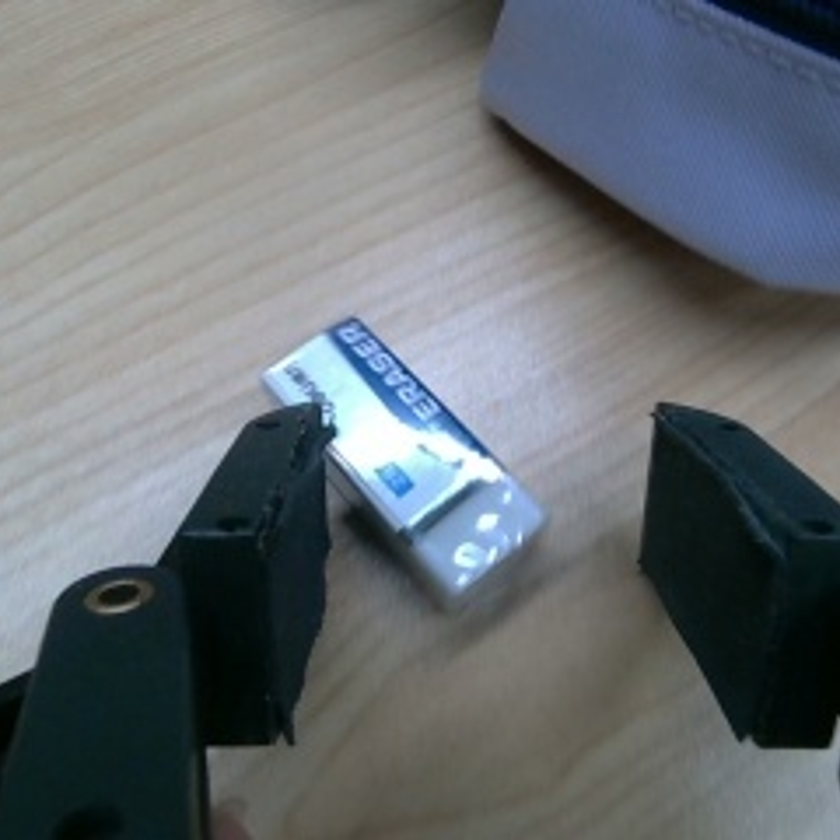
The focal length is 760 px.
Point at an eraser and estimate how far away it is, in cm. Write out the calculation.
Position in the image: (414, 470)
Endpoints: (305, 347), (498, 565)
Size in the image = sqrt((498 - 305)^2 + (565 - 347)^2) = 291 px
Actual size: about 3.9 cm
Depth = focal length * actual size / size in the image = 760 * 3.9 / 291 = 10.2 cm
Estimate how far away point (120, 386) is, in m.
0.122
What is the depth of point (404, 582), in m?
0.108
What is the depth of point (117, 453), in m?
0.117
